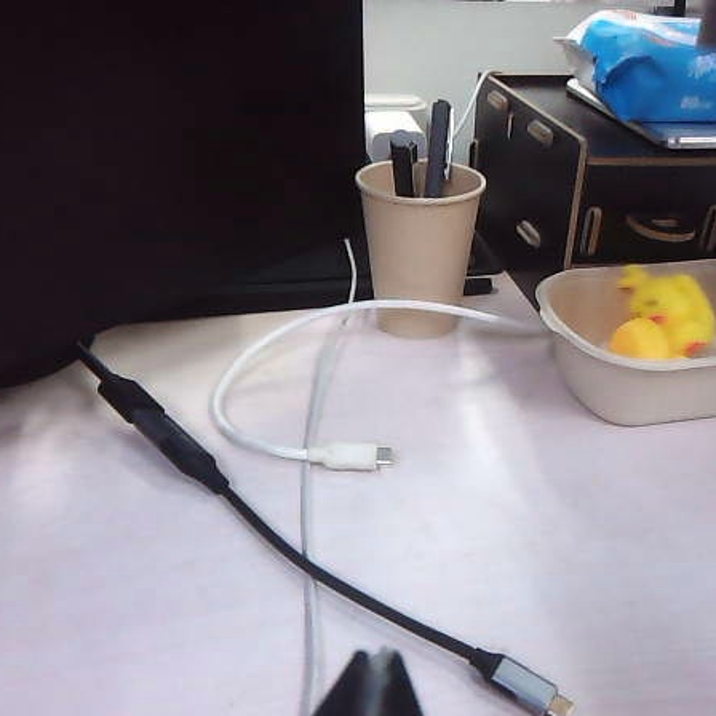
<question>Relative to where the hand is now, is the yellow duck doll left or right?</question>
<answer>right</answer>
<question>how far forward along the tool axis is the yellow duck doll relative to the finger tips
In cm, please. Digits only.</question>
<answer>30.9</answer>
